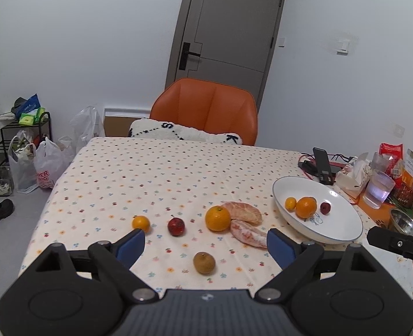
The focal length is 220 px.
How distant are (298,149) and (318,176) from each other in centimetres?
91.8

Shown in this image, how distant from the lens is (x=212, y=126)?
3.175 feet

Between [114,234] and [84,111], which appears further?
[84,111]

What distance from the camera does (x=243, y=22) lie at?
1533mm

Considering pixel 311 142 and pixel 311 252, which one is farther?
pixel 311 142

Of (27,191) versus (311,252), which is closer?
(311,252)

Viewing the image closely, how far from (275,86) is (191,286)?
1825mm

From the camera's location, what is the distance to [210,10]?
142.3 cm

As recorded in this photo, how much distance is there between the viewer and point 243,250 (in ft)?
0.957

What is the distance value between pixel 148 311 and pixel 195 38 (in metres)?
1.839

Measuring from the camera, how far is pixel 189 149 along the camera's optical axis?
1.898 feet

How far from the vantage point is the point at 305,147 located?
4.491 ft

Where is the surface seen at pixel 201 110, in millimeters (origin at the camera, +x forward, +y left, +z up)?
(962, 24, 265)

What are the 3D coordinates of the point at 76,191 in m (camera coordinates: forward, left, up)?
(0.329, 0.229, -0.038)

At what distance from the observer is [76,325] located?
37 millimetres

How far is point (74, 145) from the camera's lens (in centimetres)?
147.0

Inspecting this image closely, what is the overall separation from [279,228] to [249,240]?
0.086 metres
